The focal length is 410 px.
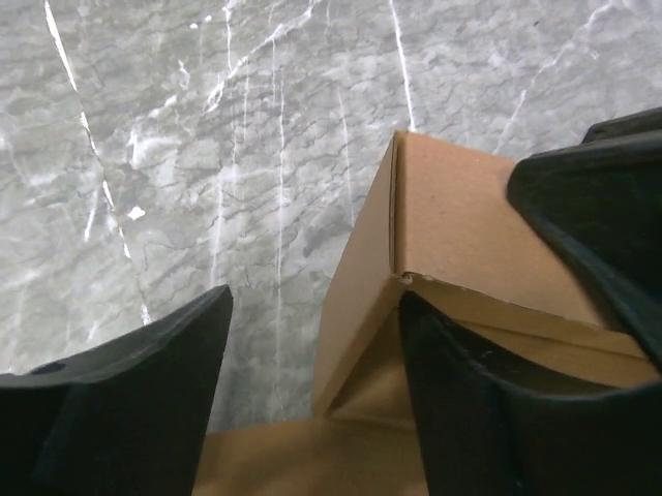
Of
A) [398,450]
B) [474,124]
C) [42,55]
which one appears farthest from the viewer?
[474,124]

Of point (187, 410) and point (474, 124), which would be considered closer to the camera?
point (187, 410)

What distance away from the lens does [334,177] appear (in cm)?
20.7

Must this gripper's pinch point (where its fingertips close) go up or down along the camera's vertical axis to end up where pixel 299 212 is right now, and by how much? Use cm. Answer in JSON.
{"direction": "up", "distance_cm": 3.6}

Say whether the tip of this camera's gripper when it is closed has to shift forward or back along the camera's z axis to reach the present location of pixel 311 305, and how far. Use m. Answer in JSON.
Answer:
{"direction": "forward", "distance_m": 0.030}

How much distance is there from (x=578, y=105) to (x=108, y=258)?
296mm

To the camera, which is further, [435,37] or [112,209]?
[435,37]

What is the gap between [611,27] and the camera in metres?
0.313

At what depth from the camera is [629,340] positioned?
0.099m

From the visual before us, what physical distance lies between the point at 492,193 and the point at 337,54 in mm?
175

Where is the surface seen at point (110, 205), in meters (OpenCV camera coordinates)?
(-0.097, -0.020, 0.178)

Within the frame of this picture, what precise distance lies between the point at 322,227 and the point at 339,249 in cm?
1.4

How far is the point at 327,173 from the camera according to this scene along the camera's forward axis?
0.680 feet

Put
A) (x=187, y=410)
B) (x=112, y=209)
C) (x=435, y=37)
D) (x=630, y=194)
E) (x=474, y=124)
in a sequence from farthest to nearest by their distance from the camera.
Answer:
(x=435, y=37) > (x=474, y=124) > (x=112, y=209) > (x=187, y=410) > (x=630, y=194)

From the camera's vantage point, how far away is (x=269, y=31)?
0.780 feet

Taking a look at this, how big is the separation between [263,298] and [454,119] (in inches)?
6.16

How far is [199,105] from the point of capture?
207 millimetres

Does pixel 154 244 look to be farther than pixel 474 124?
No

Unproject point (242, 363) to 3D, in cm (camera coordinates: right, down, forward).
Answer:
(-3.5, 4.6, 16.4)

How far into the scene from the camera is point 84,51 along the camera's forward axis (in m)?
0.207

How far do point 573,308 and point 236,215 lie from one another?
142 mm

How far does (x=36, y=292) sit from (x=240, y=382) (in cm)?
8.8

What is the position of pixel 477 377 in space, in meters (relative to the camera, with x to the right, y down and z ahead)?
(0.027, 0.023, 0.073)

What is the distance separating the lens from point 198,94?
0.210 m

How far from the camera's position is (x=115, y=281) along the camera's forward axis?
6.53 inches

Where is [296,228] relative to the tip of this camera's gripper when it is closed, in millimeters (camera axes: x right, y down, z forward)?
(-10, -28, 42)

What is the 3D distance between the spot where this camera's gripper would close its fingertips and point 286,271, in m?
0.037
